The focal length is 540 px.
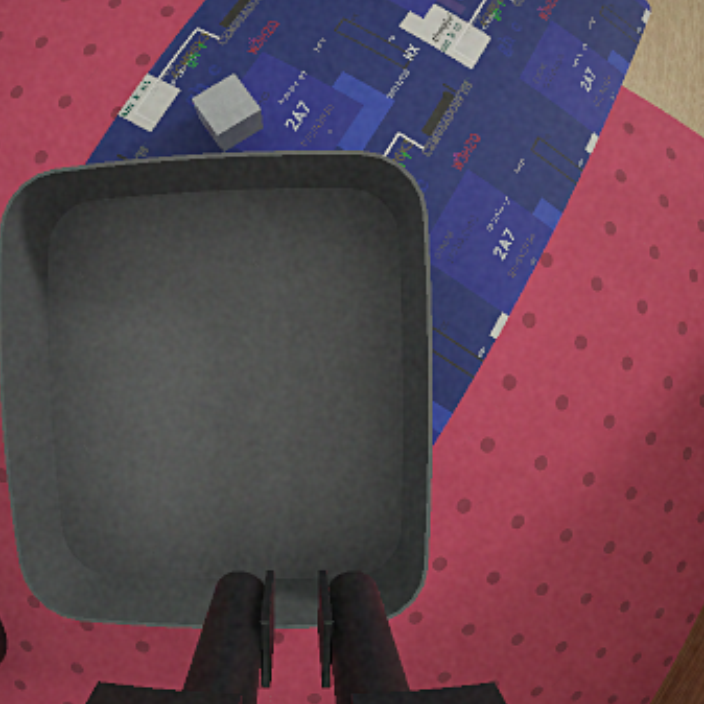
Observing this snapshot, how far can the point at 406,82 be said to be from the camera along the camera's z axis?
351 millimetres

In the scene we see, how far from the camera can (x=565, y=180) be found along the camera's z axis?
0.366 m

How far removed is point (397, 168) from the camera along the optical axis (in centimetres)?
28.3

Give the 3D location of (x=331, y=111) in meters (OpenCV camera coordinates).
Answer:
(-0.011, -0.163, 0.345)

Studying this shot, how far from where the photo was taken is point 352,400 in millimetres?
347

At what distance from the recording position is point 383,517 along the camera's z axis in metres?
0.351

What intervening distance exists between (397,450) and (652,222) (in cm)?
26.8

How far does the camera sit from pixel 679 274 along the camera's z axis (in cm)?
38.2

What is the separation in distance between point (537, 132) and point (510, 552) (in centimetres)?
30.5

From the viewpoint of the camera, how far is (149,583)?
0.323 meters

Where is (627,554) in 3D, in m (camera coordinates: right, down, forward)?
(0.227, 0.159, 0.382)

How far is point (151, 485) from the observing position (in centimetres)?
33.2

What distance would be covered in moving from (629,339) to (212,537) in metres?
0.334
